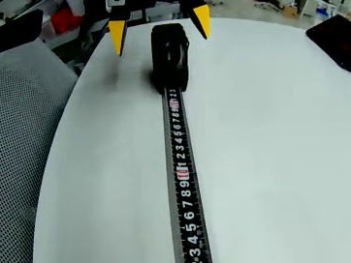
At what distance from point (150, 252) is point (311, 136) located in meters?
0.218

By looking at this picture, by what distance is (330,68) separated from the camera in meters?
0.332

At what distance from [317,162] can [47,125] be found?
1.197 ft

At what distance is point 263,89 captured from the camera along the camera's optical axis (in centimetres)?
27.0

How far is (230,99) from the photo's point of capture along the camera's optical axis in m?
0.256

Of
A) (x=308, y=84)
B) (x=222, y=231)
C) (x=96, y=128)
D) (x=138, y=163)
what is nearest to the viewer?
(x=222, y=231)

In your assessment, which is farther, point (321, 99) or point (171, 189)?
point (321, 99)

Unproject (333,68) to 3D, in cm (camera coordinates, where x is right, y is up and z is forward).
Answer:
(32.1, 16.4, 33.3)

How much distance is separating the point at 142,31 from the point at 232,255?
51.9 cm

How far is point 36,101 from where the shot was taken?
0.872ft

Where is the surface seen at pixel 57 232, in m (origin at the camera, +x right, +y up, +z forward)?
(-0.119, -0.088, 0.158)

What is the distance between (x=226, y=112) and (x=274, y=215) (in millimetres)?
132

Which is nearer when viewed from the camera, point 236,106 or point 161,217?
point 161,217

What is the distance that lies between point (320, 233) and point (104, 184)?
212 millimetres

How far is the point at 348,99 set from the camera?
0.262 m

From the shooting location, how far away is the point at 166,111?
0.243 m

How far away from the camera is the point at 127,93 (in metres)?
0.288

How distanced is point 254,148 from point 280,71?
0.188 m

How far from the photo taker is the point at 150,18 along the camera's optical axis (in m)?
1.080

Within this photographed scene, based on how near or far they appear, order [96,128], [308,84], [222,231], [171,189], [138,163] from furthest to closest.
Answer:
1. [308,84]
2. [96,128]
3. [138,163]
4. [171,189]
5. [222,231]

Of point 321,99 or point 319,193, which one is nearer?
point 319,193

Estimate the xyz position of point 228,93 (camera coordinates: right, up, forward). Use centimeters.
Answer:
(6.8, 5.3, 26.6)

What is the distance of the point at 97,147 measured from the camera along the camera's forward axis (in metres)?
0.223
